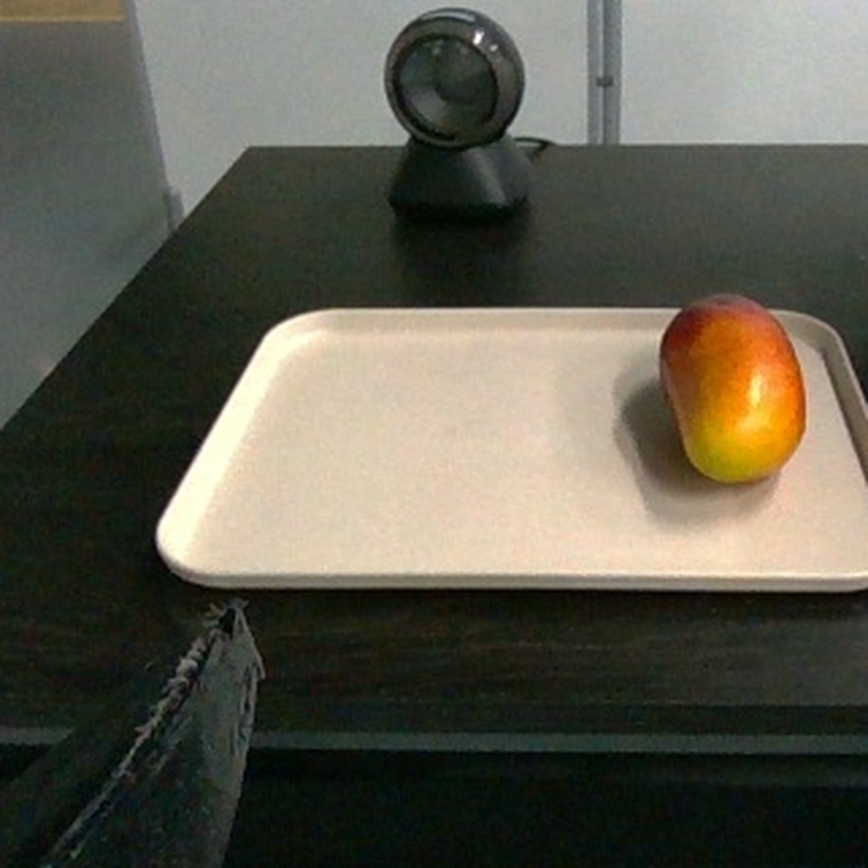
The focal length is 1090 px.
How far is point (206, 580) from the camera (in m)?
0.42
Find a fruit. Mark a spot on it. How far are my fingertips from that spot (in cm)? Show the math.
Where the fingertips would meet: at (690, 637), depth ≈ 10.0 cm
Fruit: at (726, 355), depth ≈ 46.3 cm
Forward = object depth - fingertip depth = 46.3 - 10.0 = 36.3 cm
Right of the fingertips ≈ 4.6 cm
Down from the fingertips ≈ -3.8 cm
Distance = √(forward² + right² + down²) = √(36.3² + 4.6² + (-3.8)²) = 36.8 cm
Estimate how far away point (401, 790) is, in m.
0.38
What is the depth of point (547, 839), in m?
0.39
